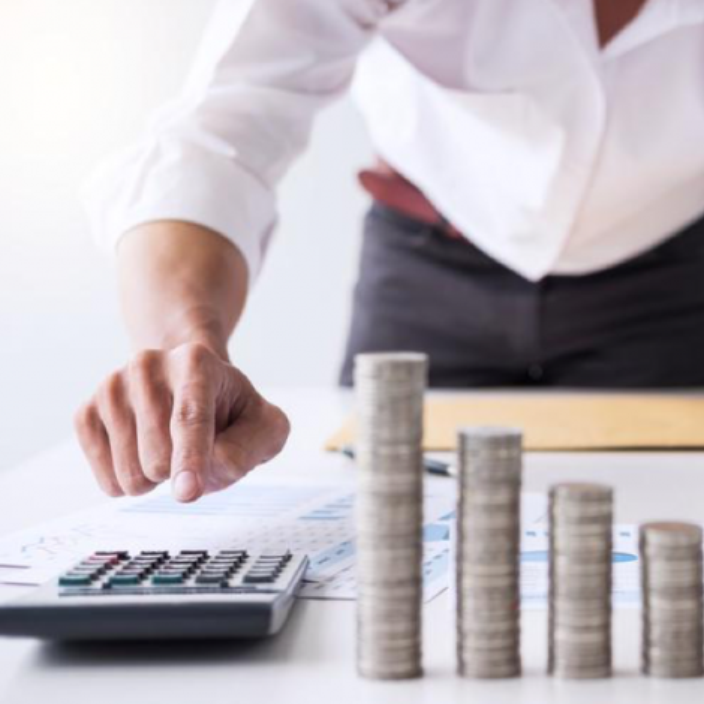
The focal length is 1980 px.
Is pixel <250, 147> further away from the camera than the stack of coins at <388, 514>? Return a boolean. true
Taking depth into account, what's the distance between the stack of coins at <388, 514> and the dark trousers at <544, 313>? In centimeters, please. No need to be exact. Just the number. 78
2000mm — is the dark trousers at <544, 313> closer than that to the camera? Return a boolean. true
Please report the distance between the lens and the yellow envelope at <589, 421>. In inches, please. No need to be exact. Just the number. 50
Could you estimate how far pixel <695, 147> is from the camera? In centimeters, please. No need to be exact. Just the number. 137
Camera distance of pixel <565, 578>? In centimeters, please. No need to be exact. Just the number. 73
